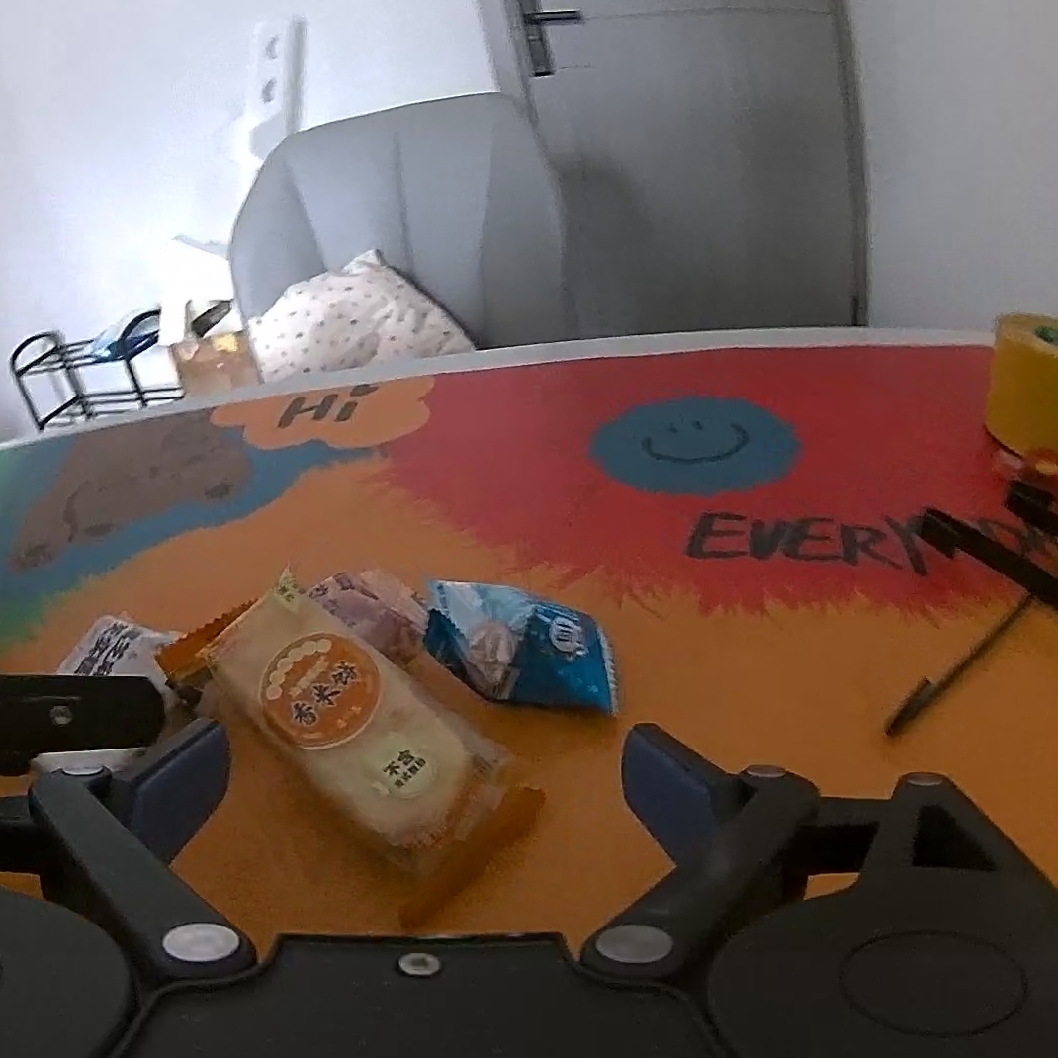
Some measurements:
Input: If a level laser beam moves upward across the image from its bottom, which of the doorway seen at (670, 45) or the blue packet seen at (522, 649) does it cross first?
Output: the blue packet
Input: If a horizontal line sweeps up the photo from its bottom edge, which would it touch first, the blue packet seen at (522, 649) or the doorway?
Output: the blue packet
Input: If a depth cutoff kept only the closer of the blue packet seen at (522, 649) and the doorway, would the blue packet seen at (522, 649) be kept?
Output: yes
